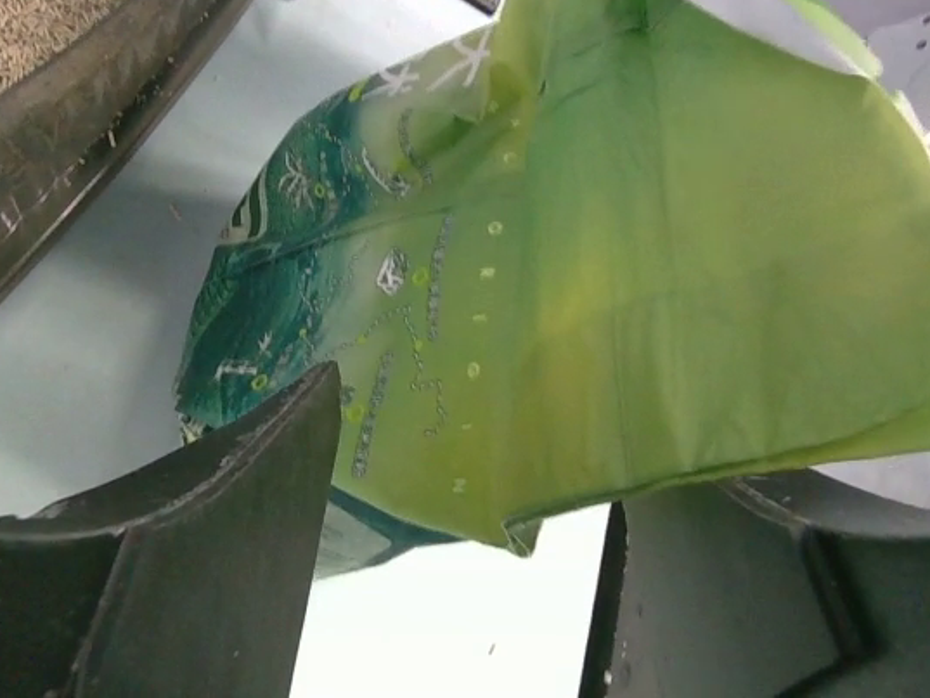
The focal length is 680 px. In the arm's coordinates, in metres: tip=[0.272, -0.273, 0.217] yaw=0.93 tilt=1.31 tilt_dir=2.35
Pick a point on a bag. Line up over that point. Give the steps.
Bag: pixel (624, 243)
Spot straight below the gripper: (470, 368)
Offset right in the picture ≈ 0.000 m
Offset up in the picture ≈ 0.009 m
Picture right, in the arm's axes = (cos(yaw), sin(yaw)) = (cos(0.93), sin(0.93)) = (0.598, 0.802)
Picture up, in the arm's axes = (-sin(yaw), cos(yaw)) = (-0.802, 0.598)
Move = offset right × picture right + offset up × picture up = 0.000 × (0.598, 0.802) + 0.009 × (-0.802, 0.598) = (-0.007, 0.005) m
New position = tip + move = (0.272, -0.273) + (-0.007, 0.005) = (0.265, -0.268) m
Distance to move = √((-0.007)² + 0.005²) = 0.009 m
Lined up before the move (within 0.02 m)? 0.009 < 0.02, so yes
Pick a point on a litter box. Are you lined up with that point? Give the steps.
Litter box: pixel (16, 168)
Spot straight below the gripper: (470, 368)
Offset right in the picture ≈ -0.111 m
Offset up in the picture ≈ 0.085 m
Picture right, in the arm's axes = (cos(yaw), sin(yaw)) = (cos(0.93), sin(0.93)) = (0.598, 0.802)
Picture up, in the arm's axes = (-sin(yaw), cos(yaw)) = (-0.802, 0.598)
Move = offset right × picture right + offset up × picture up = -0.111 × (0.598, 0.802) + 0.085 × (-0.802, 0.598) = (-0.135, -0.038) m
New position = tip + move = (0.272, -0.273) + (-0.135, -0.038) = (0.137, -0.311) m
Distance to move = √((-0.135)² + (-0.038)²) = 0.140 m
Lined up (within 0.02 m)? 0.140 ≥ 0.02, so no
